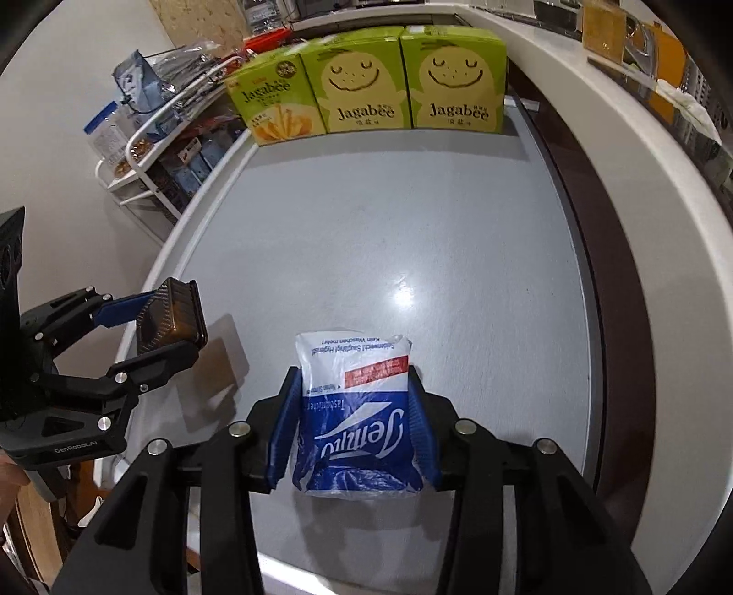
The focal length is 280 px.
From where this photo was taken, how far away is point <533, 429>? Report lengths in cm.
Approximately 12.4 centimeters.
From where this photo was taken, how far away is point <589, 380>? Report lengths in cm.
Approximately 12.4 centimeters.
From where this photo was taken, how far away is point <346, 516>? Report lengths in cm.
Approximately 12.7 centimeters.
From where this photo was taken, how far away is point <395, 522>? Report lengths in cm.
Approximately 12.0 centimeters.
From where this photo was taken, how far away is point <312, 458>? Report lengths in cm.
Approximately 9.5 centimeters.
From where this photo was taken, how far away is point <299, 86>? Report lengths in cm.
Approximately 23.4 centimeters.
